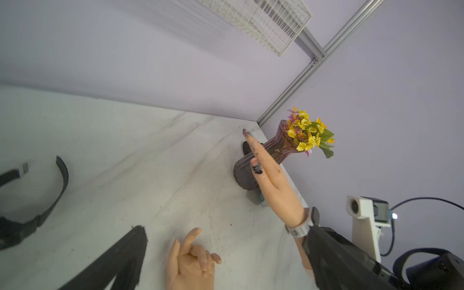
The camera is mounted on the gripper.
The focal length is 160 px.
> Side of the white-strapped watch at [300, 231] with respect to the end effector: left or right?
Right, judging by the image.
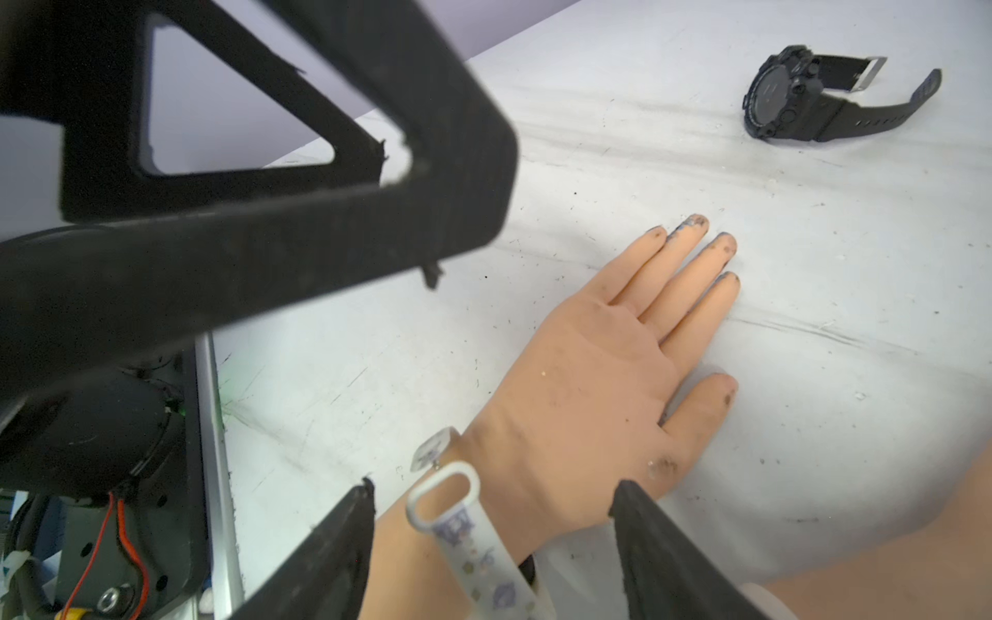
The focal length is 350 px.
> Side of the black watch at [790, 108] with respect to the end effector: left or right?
Right, judging by the image.
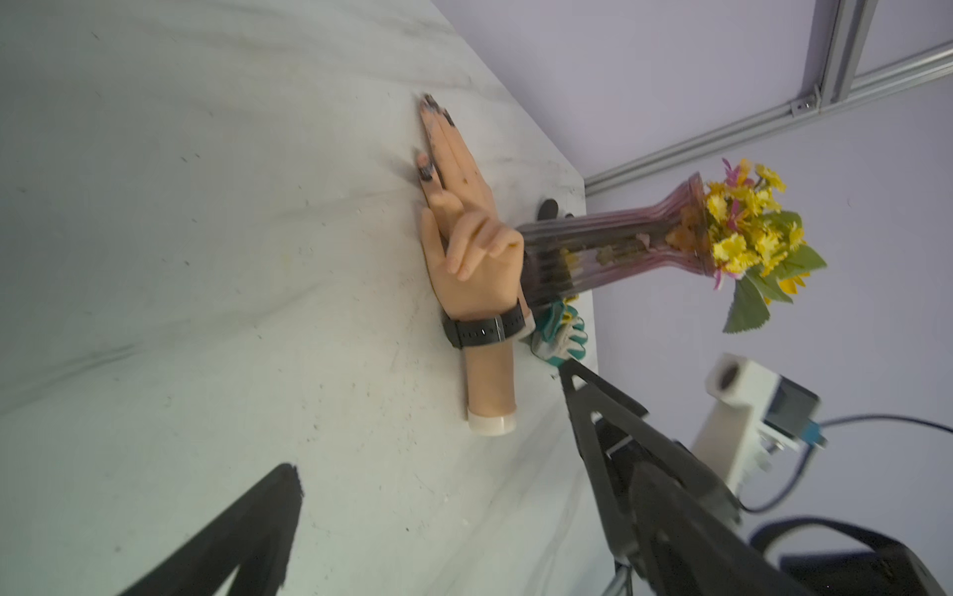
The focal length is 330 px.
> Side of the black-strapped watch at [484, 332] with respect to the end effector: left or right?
Right, judging by the image.
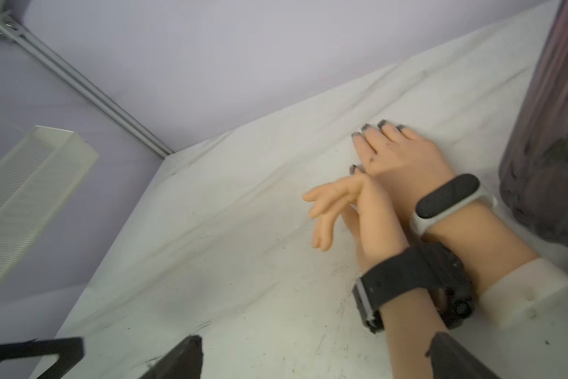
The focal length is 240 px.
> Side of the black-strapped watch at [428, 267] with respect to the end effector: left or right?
Right, judging by the image.
